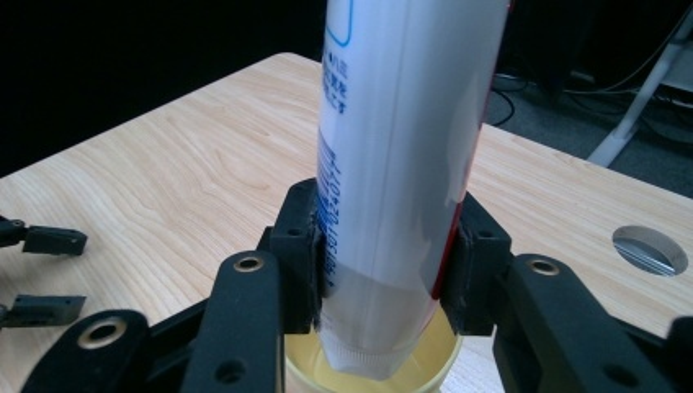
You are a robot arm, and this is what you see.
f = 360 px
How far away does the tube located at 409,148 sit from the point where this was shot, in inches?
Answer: 2.4 inches
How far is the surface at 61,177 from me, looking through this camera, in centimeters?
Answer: 39.3 centimeters
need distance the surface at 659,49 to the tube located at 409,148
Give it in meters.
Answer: 1.909 meters
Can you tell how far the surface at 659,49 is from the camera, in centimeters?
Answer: 140.1 centimeters
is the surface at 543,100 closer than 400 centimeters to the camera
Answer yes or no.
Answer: Yes
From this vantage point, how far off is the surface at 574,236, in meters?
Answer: 0.297 meters
